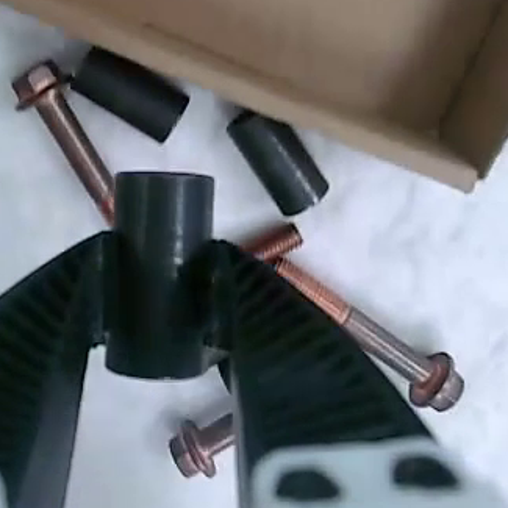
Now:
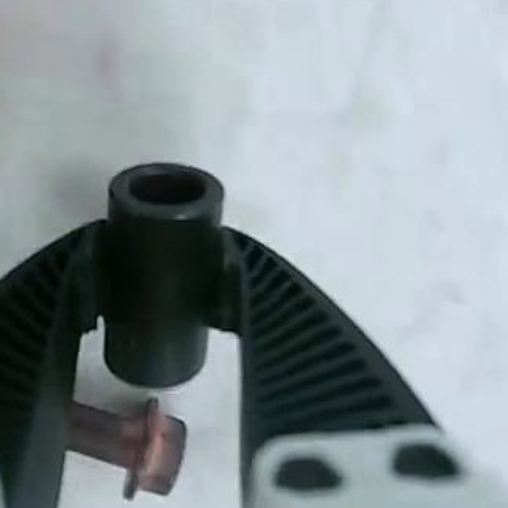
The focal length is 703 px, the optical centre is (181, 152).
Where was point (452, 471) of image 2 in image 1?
on the gripper
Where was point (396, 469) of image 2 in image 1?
on the gripper
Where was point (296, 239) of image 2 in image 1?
out of view
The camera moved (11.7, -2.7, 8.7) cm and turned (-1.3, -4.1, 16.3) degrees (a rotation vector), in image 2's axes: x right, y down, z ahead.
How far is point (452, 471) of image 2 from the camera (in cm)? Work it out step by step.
Same point in image 1: it moves with the camera, so can't triangulate
Depth ≈ 7.5 cm
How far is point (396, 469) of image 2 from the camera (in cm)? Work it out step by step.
Same point in image 1: it moves with the camera, so can't triangulate
Depth ≈ 7.5 cm
